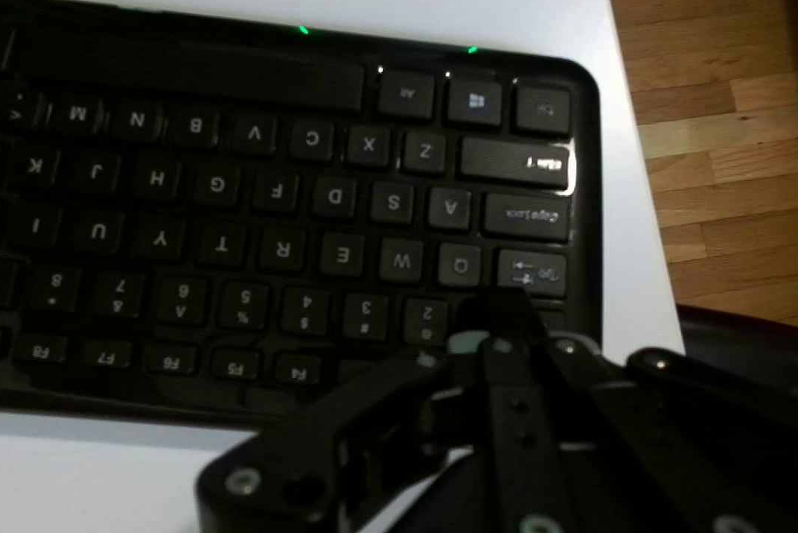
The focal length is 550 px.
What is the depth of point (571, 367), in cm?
11.8
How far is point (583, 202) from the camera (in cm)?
18.5
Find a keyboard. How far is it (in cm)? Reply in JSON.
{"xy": [231, 196], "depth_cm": 17.5}
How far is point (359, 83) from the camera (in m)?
0.185
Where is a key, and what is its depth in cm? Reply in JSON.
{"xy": [522, 217], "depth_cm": 18.0}
